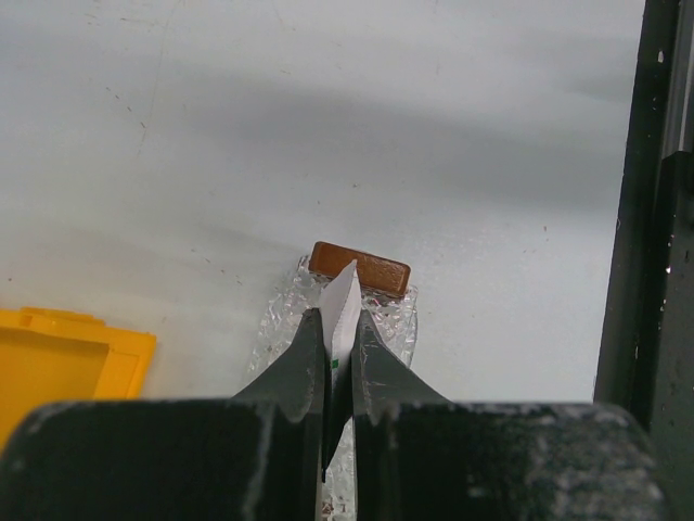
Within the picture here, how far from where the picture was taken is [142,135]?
353mm

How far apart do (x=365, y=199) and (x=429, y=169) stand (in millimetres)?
58

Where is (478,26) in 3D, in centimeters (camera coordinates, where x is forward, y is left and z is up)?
(36.1, -11.0, 20.4)

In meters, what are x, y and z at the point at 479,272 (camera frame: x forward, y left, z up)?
(0.333, -0.102, -0.007)

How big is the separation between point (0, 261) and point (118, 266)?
3.84 inches

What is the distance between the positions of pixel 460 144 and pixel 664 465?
28.5cm

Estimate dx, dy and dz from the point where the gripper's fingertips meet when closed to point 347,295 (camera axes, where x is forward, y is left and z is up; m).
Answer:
(-0.005, -0.001, 0.007)

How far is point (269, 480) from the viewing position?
0.121 ft

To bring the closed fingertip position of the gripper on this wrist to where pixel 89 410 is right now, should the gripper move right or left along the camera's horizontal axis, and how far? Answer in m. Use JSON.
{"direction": "left", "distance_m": 0.019}

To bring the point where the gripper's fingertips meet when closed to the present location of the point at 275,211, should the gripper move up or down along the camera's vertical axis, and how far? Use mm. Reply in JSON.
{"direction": "up", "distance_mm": 60}

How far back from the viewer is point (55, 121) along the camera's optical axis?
1.167 feet

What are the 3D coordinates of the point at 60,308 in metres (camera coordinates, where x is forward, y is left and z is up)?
(0.334, 0.231, -0.036)

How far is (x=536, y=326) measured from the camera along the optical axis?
1.073 feet

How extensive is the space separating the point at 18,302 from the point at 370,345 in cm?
35.3

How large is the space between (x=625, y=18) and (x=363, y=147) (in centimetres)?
25.2

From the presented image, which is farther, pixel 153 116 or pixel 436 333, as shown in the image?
pixel 153 116

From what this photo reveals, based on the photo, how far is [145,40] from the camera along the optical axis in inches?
14.35

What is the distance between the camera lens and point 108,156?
0.35 meters

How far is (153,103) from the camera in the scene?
0.36 m

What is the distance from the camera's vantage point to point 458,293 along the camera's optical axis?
331 millimetres

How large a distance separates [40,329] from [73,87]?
22.4 cm

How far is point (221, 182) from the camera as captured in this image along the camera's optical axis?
34.6 centimetres

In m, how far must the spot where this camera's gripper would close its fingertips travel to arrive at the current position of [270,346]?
0.19
